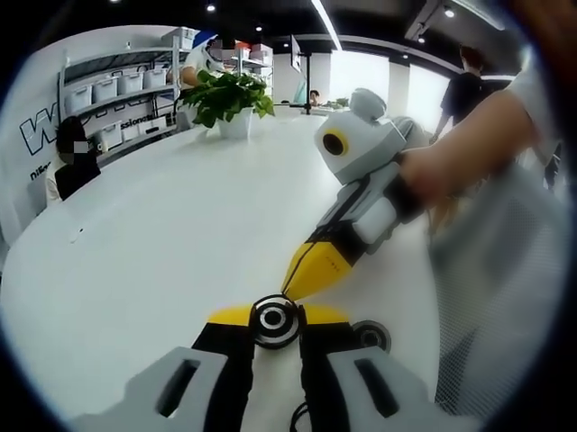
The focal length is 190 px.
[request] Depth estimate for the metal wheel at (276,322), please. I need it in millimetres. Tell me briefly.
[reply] Maybe 130 mm.
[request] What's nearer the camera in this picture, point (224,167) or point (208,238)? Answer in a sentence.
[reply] Point (208,238) is closer.
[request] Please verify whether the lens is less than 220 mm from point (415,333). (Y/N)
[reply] Y
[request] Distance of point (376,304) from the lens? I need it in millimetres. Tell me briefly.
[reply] About 159 mm.
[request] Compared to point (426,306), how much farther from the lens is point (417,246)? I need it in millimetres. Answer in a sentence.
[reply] Point (417,246) sits 76 mm further back.
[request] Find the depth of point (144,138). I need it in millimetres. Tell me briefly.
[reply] Roughly 1575 mm.
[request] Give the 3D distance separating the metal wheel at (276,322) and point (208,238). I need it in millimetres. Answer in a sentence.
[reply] They're about 148 mm apart.
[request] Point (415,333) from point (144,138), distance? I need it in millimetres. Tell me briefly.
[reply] Around 2456 mm, point to point.
